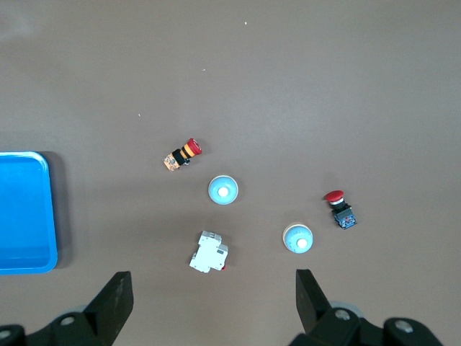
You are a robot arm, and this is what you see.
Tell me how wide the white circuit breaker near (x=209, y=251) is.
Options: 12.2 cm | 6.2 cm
6.2 cm
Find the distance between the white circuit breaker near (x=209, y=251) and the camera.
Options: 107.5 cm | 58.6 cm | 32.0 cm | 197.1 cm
58.6 cm
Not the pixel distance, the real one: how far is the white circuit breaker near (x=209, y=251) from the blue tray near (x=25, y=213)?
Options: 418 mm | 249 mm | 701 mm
418 mm
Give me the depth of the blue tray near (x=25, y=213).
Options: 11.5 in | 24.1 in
24.1 in
